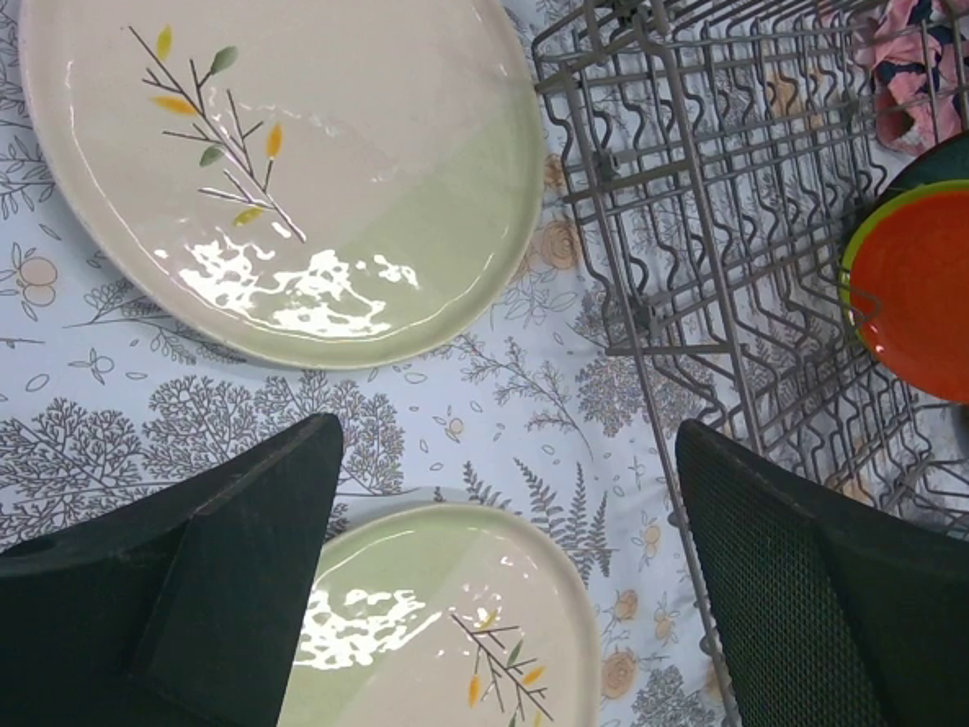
How far from the camera would you say the rack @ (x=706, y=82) is (centimetres)? Roughly is fine. Don't use digits.
Forty-two centimetres
Which is closer to the manipulator's fingertips, the cream plate @ (x=299, y=147) or the orange plate @ (x=953, y=267)?
The cream plate
Which way must you shift to be aligned with the rack: left or right?
Right
